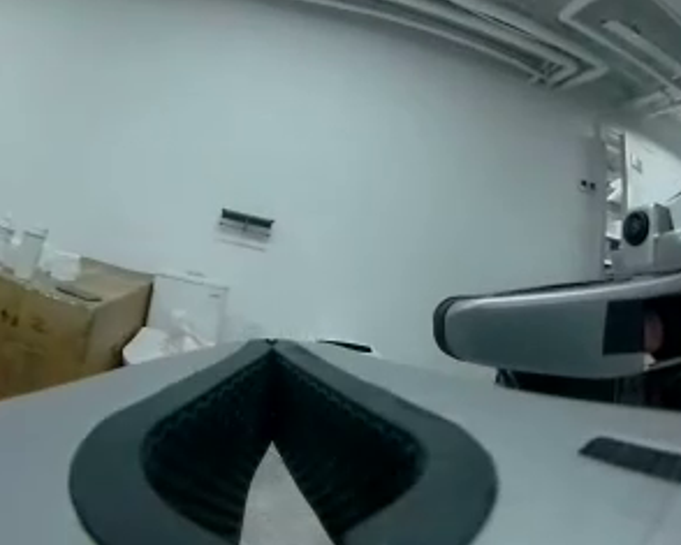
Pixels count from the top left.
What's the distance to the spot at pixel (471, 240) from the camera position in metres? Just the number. 2.36
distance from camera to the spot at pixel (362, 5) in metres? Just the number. 1.84
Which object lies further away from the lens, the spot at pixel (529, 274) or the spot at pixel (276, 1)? spot at pixel (529, 274)
